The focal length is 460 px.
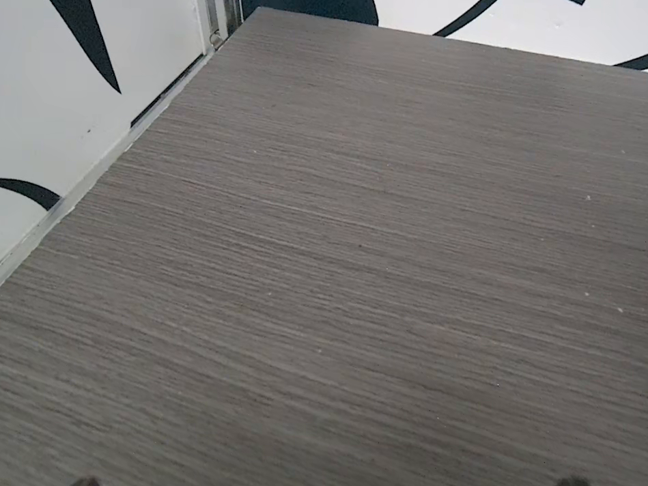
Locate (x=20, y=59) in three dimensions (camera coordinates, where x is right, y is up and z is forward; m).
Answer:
(-0.190, 0.107, 0.286)

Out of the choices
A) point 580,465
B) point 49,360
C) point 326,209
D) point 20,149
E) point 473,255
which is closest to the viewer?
point 580,465

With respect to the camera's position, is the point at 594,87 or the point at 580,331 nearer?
the point at 580,331

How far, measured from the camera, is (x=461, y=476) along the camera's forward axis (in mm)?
167

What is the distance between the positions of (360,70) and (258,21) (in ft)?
0.378

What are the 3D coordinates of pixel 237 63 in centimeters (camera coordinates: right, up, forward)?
(-6.7, 13.1, 35.8)

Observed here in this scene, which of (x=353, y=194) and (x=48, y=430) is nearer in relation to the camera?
(x=48, y=430)

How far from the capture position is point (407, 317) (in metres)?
0.211

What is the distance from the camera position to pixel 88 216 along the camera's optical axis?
0.252m

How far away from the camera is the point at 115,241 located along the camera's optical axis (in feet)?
0.793

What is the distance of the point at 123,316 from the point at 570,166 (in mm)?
270

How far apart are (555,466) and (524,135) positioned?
206mm

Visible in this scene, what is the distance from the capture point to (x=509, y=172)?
11.11 inches

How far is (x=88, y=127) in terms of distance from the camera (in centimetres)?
35.0

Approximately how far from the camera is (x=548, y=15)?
15.22 inches

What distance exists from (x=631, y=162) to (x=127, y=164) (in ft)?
1.034

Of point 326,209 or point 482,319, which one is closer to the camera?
point 482,319

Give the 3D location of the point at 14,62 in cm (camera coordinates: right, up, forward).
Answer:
(-19.2, 10.5, 28.3)

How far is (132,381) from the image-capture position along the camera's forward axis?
190 millimetres

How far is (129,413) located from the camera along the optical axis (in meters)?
0.182

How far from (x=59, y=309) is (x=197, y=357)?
0.243 ft

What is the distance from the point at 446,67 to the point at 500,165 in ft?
0.374

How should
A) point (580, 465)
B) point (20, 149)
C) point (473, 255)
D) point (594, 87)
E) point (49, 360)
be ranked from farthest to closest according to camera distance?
point (594, 87) > point (20, 149) > point (473, 255) > point (49, 360) > point (580, 465)
